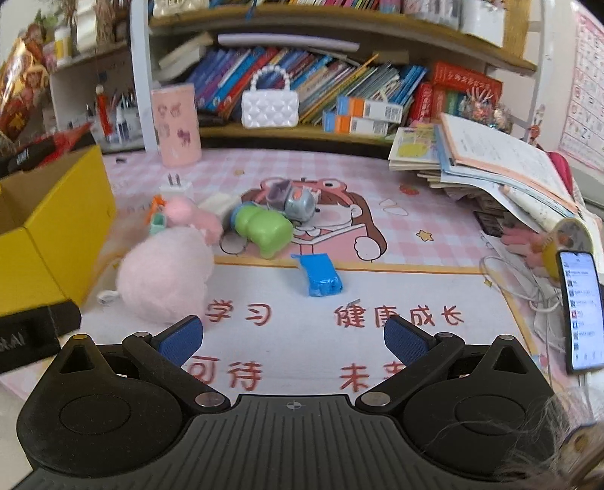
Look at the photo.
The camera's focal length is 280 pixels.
Prompt: If the wrist camera were aimed at the white quilted purse, which way should it pan to aim at the white plug, right or left?
[a] left
[b] right
Response: a

Prompt: Hit the pink canister sideways toward the nearest side edge of the frame. Which way is that, right or left?
[a] left
[b] right
Response: a

Prompt: Suppose someone exchanges the positions of the small grey toy at (x=298, y=203) and the white plug; where would the small grey toy at (x=298, y=203) sit relative to the white plug in the photo, right or left?
[a] right
[b] left
Response: b

Prompt: Scanning the image left to right, which of the pink canister or the blue packet at (x=319, y=274) would the arm reach last?
[a] the pink canister
[b] the blue packet
Response: b

Prompt: To put a marker next to the blue packet at (x=319, y=274) on the side nearest the fluffy pink plush toy at (x=165, y=271), should it go on the left or right of the blue packet at (x=319, y=274) in the photo?
[a] right
[b] left
Response: b

Prompt: Using only one horizontal arrow key, which one, right or left, walks a crosshair from the green plastic toy at (x=266, y=230) onto the fluffy pink plush toy at (x=165, y=271)?
[a] left
[b] right
Response: a

